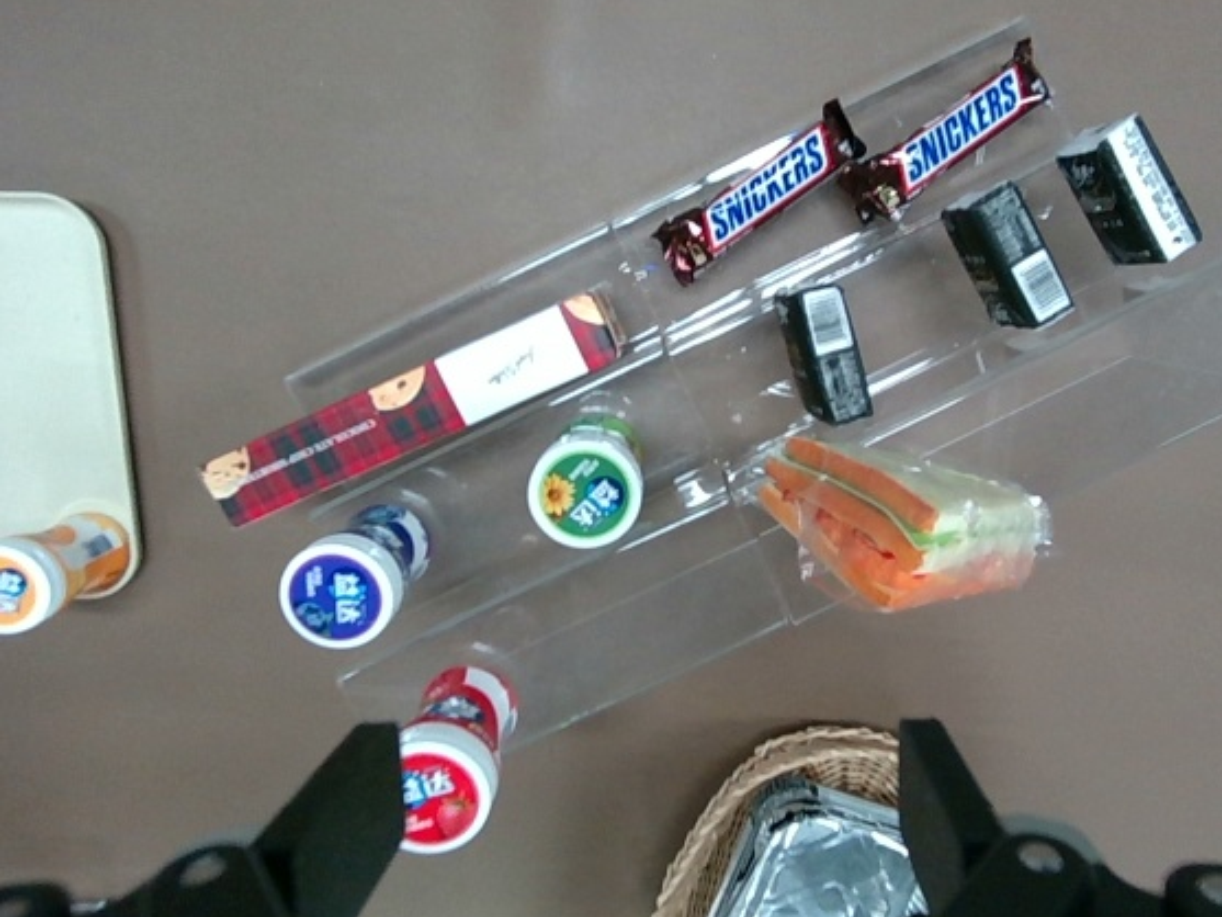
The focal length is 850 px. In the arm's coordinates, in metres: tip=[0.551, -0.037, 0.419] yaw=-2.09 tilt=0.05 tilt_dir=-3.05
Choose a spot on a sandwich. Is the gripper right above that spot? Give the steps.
Sandwich: pixel (902, 518)
Going straight down, the gripper lands at: (682, 411)
Gap right in the image ≈ 0.089 m
Gap up in the image ≈ -0.011 m
Image right, in the arm's axes = (cos(yaw), sin(yaw)) = (cos(-2.09), sin(-2.09)) = (-0.496, -0.868)
Image up, in the arm's axes = (-sin(yaw), cos(yaw)) = (0.868, -0.496)
Move = gap right · image right + gap up · image up = 0.089 · (-0.496, -0.868) + (-0.011) · (0.868, -0.496) = (-0.054, -0.072) m
New position = tip + move = (0.551, -0.037) + (-0.054, -0.072) = (0.497, -0.109) m
Length of the move = √((-0.054)² + (-0.072)²) = 0.090 m
Lined up (within 0.02 m)? 0.090 ≥ 0.02, so no
